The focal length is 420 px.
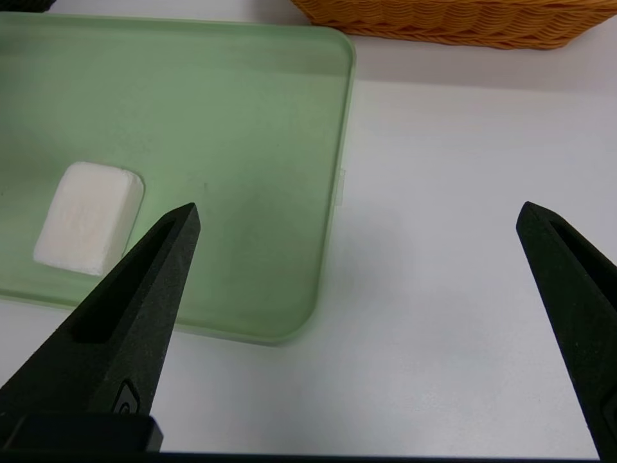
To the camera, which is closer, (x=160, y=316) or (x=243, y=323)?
(x=160, y=316)

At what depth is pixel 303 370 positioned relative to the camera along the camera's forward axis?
29.6cm

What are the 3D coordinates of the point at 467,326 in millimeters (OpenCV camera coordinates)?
(112, 67, 290)

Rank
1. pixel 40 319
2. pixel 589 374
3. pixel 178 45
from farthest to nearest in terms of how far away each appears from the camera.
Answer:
1. pixel 178 45
2. pixel 40 319
3. pixel 589 374

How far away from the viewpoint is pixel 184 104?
1.222 ft

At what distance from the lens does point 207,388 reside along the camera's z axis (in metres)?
0.30

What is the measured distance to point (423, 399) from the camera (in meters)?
0.28

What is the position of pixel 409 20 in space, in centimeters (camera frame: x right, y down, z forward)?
(8.1, -17.0, 33.3)

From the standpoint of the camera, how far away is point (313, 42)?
37.5 cm

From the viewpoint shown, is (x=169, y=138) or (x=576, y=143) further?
(x=169, y=138)

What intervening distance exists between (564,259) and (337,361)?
8.78 inches

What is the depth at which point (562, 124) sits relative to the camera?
32.6 cm

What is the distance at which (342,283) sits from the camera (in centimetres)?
31.0

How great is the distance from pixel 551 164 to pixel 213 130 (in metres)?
0.28

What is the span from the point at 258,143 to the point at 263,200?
5.2cm

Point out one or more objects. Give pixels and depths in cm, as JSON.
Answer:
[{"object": "white soap-like block", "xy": [89, 218], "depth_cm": 31.9}]

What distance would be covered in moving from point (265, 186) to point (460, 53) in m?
0.20

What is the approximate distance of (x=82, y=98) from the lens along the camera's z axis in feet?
1.27
